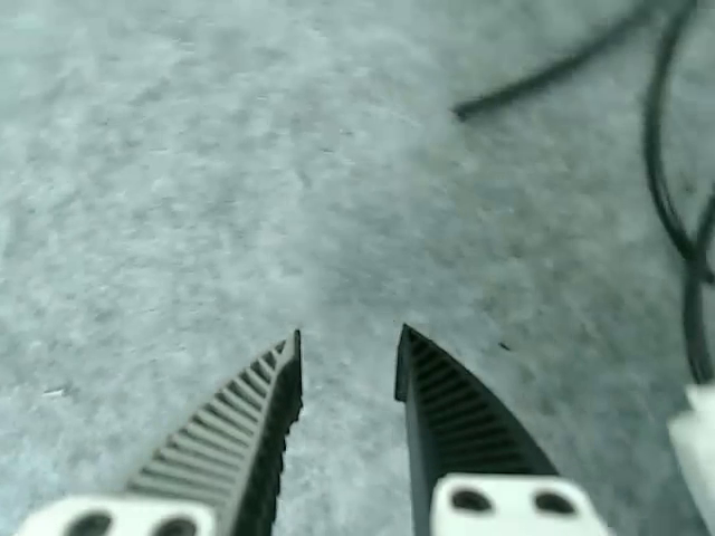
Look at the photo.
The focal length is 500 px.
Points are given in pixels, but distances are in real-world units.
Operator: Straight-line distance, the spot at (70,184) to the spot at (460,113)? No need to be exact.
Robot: 13 centimetres
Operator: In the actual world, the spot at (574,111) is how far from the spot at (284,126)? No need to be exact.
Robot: 9 centimetres
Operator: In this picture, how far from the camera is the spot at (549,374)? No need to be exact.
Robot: 15 centimetres
